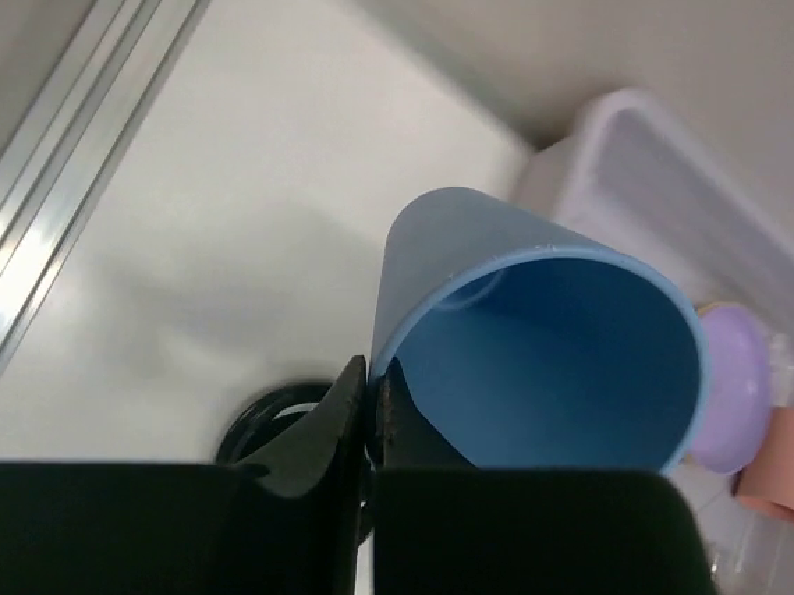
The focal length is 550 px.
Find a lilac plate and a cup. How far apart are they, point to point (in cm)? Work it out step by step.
Lilac plate: at (736, 417), depth ≈ 67.4 cm
Cup: at (782, 485), depth ≈ 65.2 cm
Gap in the image plane ≈ 8.8 cm
Depth gap = 67.4 − 65.2 = 2.2 cm
Total distance = √(gap in the image plane² + depth gap²) = √(8.8² + 2.2²) = 9.1 cm
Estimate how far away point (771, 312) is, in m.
0.68
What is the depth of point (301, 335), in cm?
42.7
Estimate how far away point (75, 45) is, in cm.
35.2
